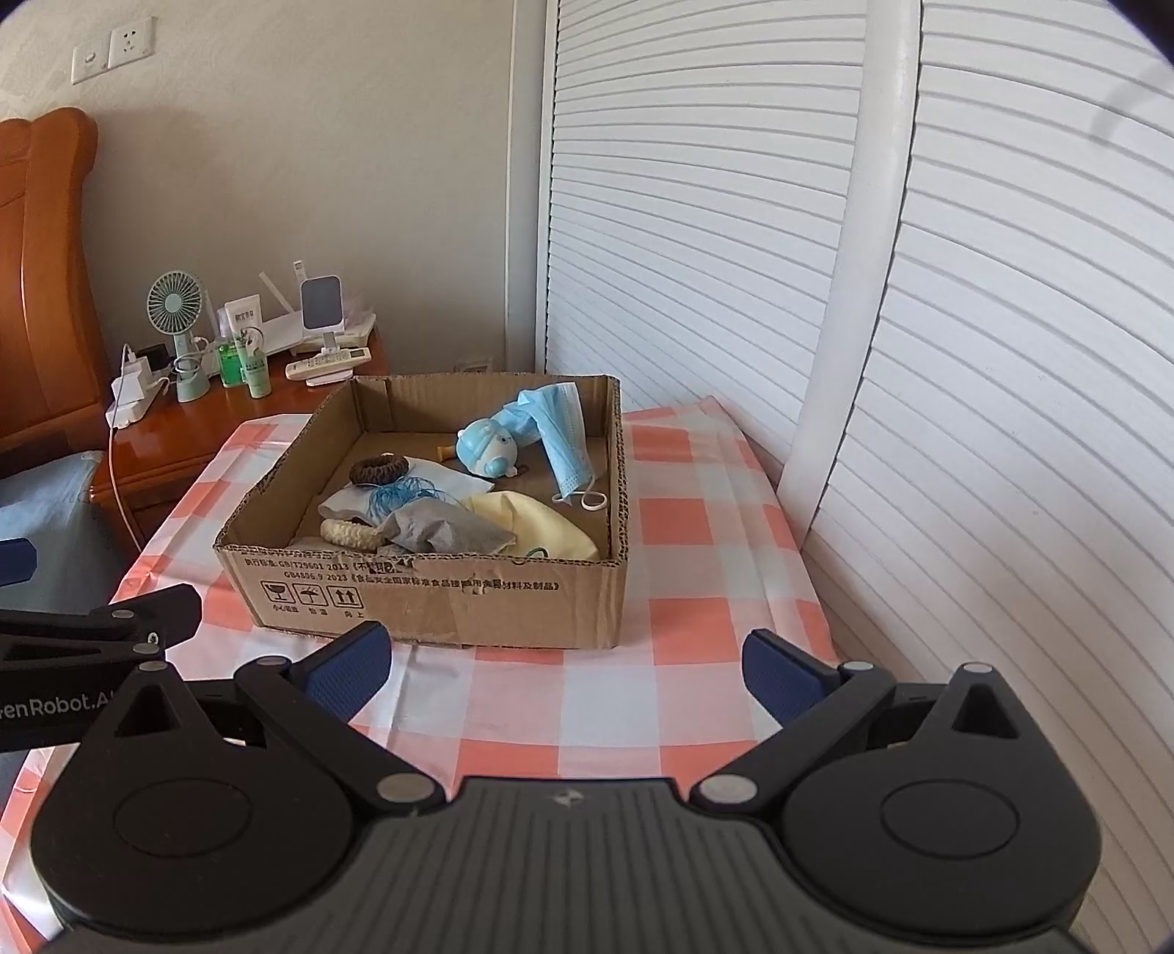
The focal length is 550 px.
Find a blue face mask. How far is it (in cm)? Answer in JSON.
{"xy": [548, 415], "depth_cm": 41.6}
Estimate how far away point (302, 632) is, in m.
0.333
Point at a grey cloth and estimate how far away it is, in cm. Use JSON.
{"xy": [430, 525], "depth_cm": 34.9}
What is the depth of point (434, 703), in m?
0.304
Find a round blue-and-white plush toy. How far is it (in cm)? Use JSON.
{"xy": [486, 448], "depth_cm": 43.0}
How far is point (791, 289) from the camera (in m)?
0.459
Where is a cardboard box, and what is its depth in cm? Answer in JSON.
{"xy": [462, 601], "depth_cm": 30.5}
